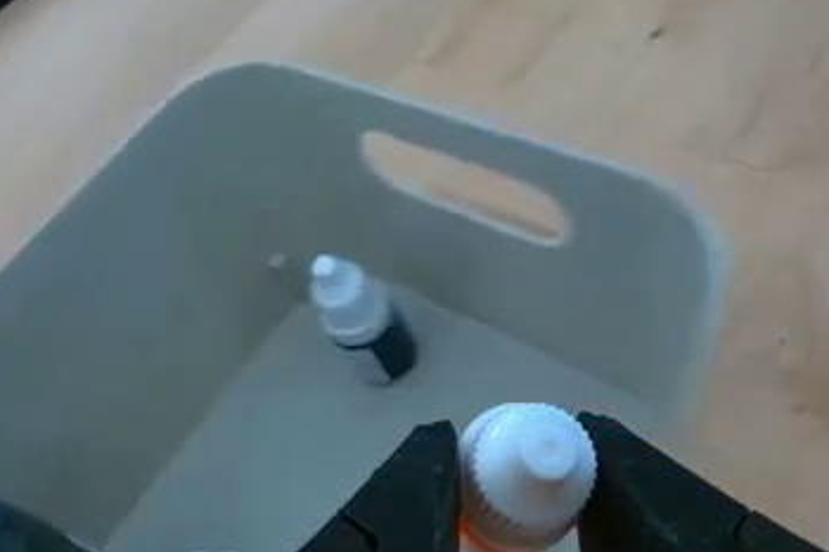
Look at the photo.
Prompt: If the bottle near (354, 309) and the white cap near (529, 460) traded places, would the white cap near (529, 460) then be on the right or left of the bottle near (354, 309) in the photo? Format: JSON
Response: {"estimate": "left"}

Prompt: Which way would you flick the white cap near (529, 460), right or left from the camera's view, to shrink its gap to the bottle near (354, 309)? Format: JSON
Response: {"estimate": "left"}

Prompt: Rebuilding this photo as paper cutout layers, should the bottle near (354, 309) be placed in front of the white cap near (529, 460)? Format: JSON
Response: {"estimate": "no"}

